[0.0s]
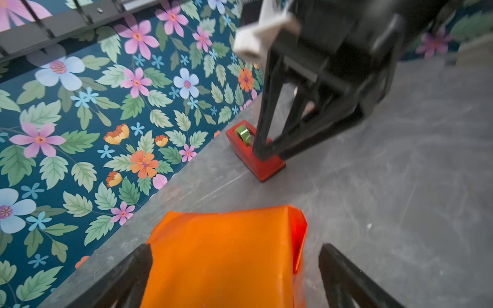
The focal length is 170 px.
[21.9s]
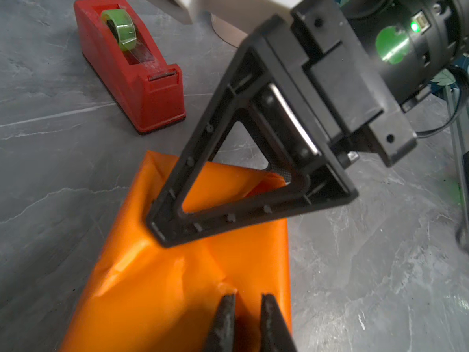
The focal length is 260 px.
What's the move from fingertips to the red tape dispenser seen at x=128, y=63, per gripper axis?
5.0 inches to the left; 1.8 inches up; 9.4 inches forward

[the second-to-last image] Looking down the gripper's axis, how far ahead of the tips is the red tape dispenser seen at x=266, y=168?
approximately 8.7 inches

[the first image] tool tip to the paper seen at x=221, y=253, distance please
approximately 3.7 inches

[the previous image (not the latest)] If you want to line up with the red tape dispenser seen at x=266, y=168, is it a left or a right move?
right

